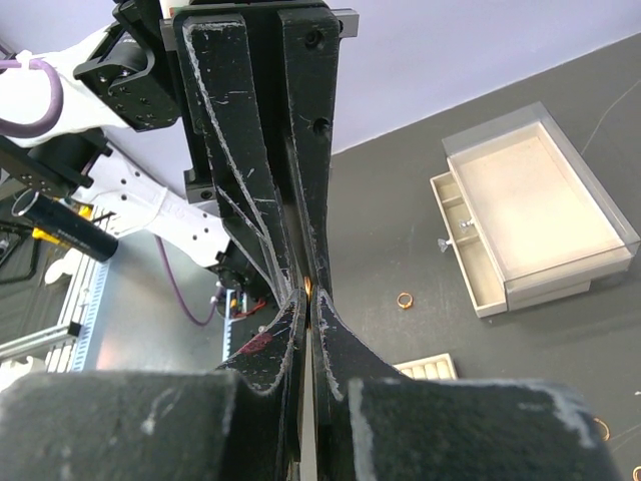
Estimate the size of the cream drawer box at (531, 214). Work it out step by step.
Physical span ≈ 25.0 cm
Opposite edges: (493, 121), (566, 296)
Span in the image = √((566 - 493)² + (296 - 121)²) = 190 px
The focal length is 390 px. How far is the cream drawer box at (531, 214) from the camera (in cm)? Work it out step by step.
Distance from the camera = focal length × physical span / span in the image = 390 × 25.0 / 190 = 51.3 cm
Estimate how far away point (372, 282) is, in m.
0.608
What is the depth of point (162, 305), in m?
0.774
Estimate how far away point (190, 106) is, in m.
0.162
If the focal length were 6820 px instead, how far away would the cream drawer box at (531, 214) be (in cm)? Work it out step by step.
Distance from the camera = focal length × physical span / span in the image = 6820 × 25.0 / 190 = 897.4 cm
